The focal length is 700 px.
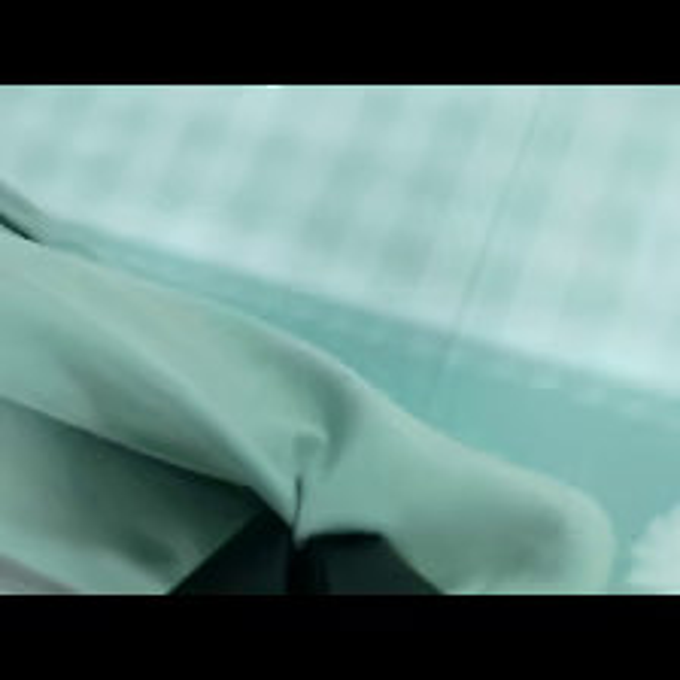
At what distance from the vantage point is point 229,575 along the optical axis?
0.137 metres

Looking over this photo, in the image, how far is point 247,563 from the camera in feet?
0.470

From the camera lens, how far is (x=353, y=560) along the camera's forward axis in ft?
0.485
